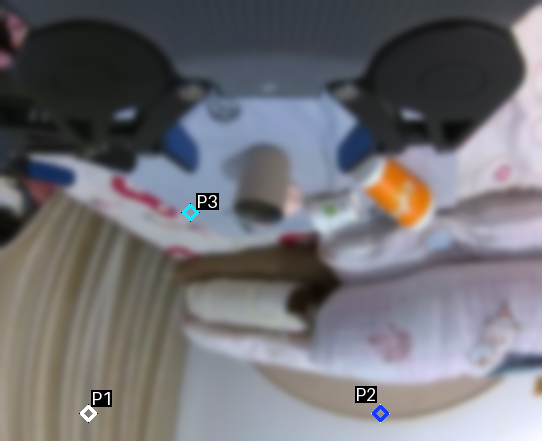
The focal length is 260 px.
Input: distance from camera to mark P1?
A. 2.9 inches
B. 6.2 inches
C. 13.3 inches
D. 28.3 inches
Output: D
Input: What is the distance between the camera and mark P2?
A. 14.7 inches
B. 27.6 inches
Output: B
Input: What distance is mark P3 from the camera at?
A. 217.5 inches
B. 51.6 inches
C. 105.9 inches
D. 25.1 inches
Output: D
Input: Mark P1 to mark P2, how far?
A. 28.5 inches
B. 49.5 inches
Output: B
